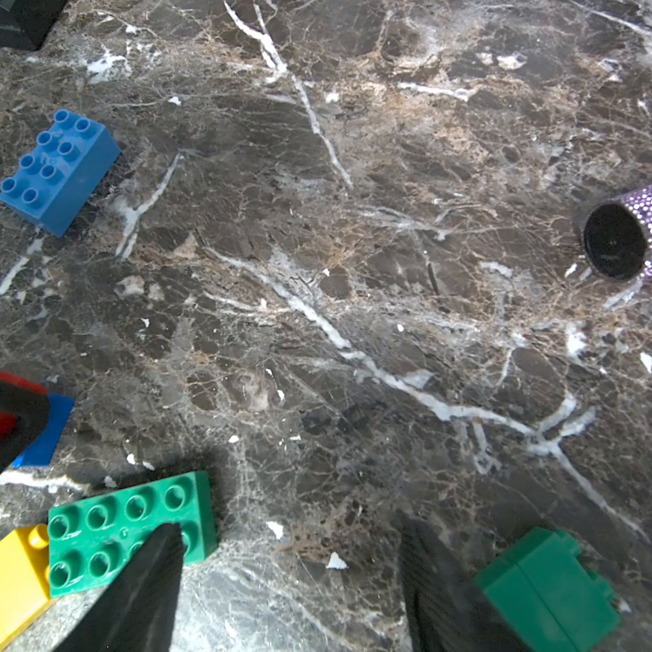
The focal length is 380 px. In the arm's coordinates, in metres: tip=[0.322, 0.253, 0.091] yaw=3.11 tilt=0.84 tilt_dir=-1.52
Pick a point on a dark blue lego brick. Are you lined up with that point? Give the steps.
Dark blue lego brick: pixel (37, 456)
Spot straight below the gripper: (302, 514)
Gap right in the picture: about -0.123 m
Gap up in the picture: about 0.022 m
Picture right, in the arm's axes = (cos(yaw), sin(yaw)) = (cos(3.11), sin(3.11)) = (-1.000, 0.032)
Picture up, in the arm's axes = (-sin(yaw), cos(yaw)) = (-0.032, -1.000)
Move = gap right * picture right + gap up * picture up = -0.123 * (-1.000, 0.032) + 0.022 * (-0.032, -1.000) = (0.122, -0.026) m
New position = tip + move = (0.322, 0.253) + (0.122, -0.026) = (0.444, 0.227) m
Length of the move = sqrt(0.122^2 + (-0.026)^2) = 0.125 m
Lined up (within 0.02 m)? 0.125 >= 0.02, so no
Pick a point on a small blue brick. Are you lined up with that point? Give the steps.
Small blue brick: pixel (60, 174)
Spot straight below the gripper: (302, 514)
Gap right in the picture: about -0.131 m
Gap up in the picture: about 0.159 m
Picture right, in the arm's axes = (cos(yaw), sin(yaw)) = (cos(3.11), sin(3.11)) = (-1.000, 0.032)
Picture up, in the arm's axes = (-sin(yaw), cos(yaw)) = (-0.032, -1.000)
Move = gap right * picture right + gap up * picture up = -0.131 * (-1.000, 0.032) + 0.159 * (-0.032, -1.000) = (0.126, -0.163) m
New position = tip + move = (0.322, 0.253) + (0.126, -0.163) = (0.448, 0.090) m
Length of the move = sqrt(0.126^2 + (-0.163)^2) = 0.206 m
Lined up (within 0.02 m)? 0.206 >= 0.02, so no
